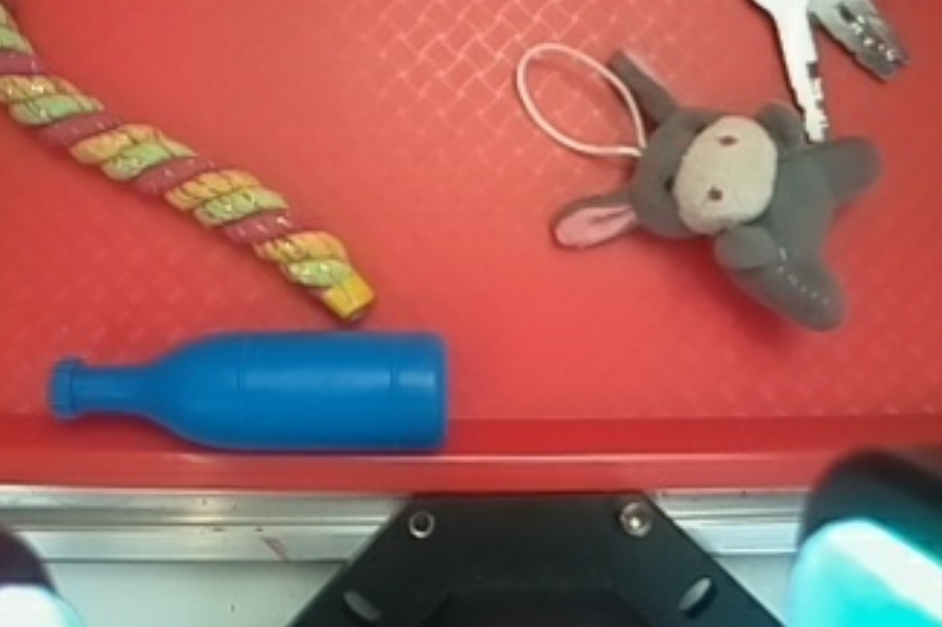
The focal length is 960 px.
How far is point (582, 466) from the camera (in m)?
0.27
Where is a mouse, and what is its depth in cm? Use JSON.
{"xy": [726, 189], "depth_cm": 25.8}
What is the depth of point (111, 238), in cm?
28.0
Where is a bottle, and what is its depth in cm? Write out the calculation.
Position in the image: (264, 388)
Edges: (50, 392), (449, 392)
Apparent size = 449 - 50 = 399 px
True size ≈ 10.9 cm
Distance = focal length * true size / apparent size = 960 * 10.9 / 399 = 26.2 cm
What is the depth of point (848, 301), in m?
0.28
